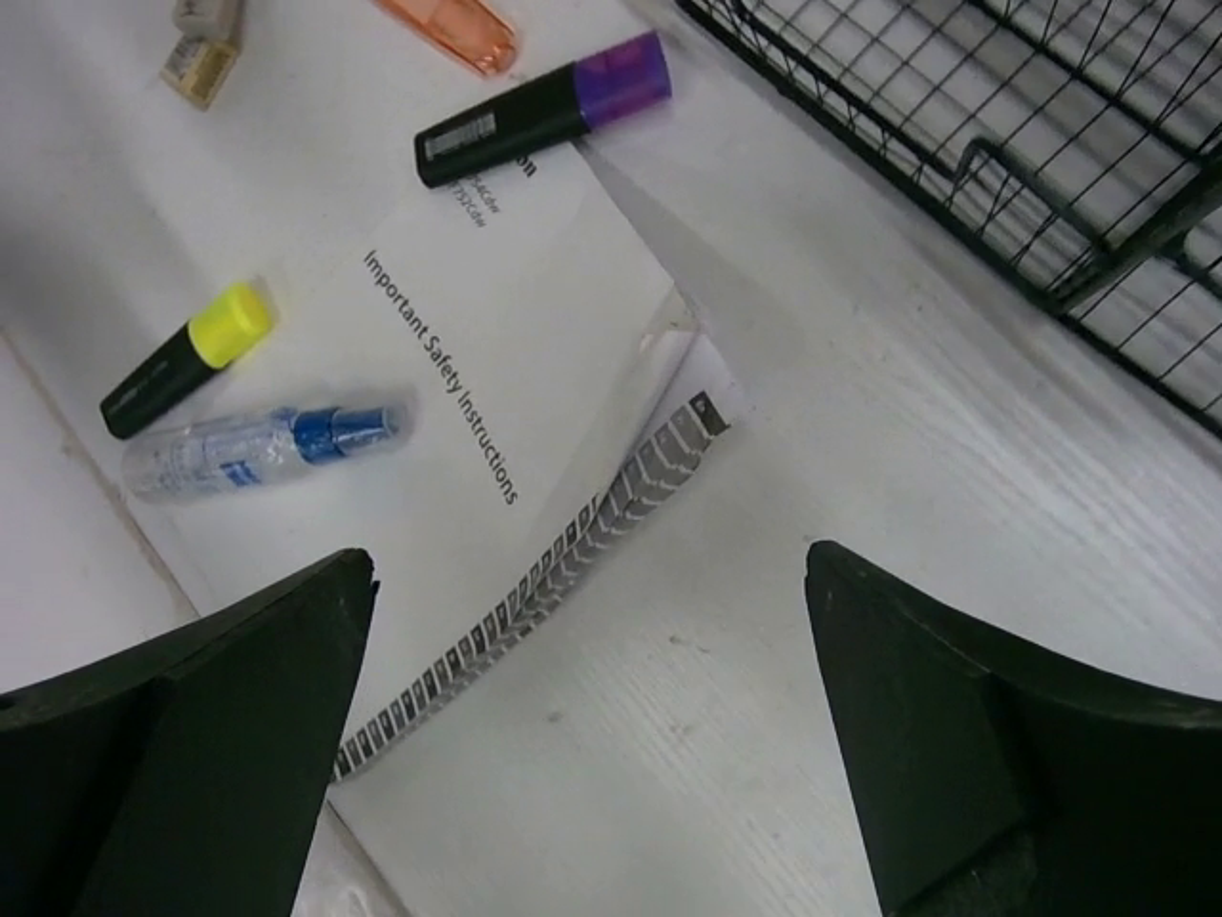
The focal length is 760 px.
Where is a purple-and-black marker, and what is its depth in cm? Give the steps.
Location: (596, 90)
Edges: (418, 167), (663, 61)
Apparent size = sqrt((663 - 418)^2 + (167 - 61)^2) = 267 px
Real size: about 10.4 cm
Depth = focal length * real size / apparent size = 760 * 10.4 / 267 = 29.6 cm
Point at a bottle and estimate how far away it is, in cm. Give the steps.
Location: (231, 453)
Edges: (259, 415), (272, 482)
Apparent size = sqrt((272 - 259)^2 + (482 - 415)^2) = 68 px
Real size: about 2.8 cm
Depth = focal length * real size / apparent size = 760 * 2.8 / 68 = 31.3 cm
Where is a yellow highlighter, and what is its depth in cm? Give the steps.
Location: (235, 323)
Edges: (166, 342), (201, 382)
Apparent size = sqrt((201 - 166)^2 + (382 - 342)^2) = 53 px
Real size: about 2.4 cm
Depth = focal length * real size / apparent size = 760 * 2.4 / 53 = 34.4 cm
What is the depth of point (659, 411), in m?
0.234
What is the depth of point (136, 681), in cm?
8.2
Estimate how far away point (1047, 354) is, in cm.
24.2
